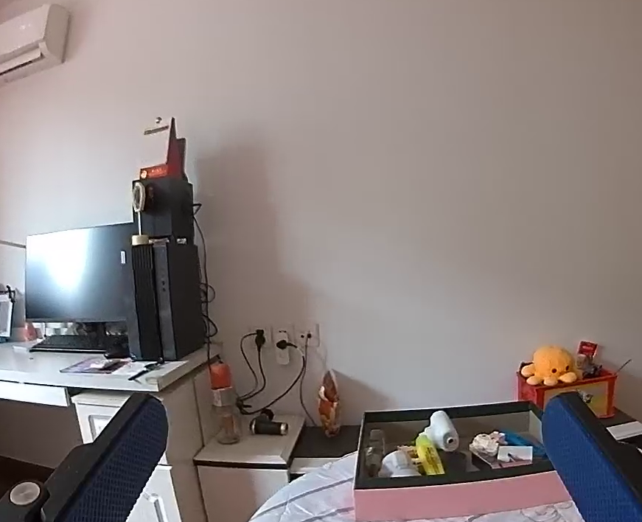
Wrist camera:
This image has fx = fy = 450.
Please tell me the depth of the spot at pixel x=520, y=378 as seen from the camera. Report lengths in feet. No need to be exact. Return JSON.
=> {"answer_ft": 5}
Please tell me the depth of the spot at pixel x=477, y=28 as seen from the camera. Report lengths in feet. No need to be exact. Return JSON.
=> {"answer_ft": 5}
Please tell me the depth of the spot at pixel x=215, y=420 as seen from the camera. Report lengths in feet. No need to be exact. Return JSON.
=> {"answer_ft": 5}
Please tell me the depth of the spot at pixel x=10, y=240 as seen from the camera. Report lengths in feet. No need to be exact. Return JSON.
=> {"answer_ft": 6}
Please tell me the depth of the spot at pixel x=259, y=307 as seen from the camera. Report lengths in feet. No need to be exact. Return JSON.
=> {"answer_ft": 5}
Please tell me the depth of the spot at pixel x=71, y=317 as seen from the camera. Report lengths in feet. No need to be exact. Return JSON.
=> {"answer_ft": 5}
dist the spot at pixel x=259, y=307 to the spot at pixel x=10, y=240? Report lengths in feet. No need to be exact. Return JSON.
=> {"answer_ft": 4}
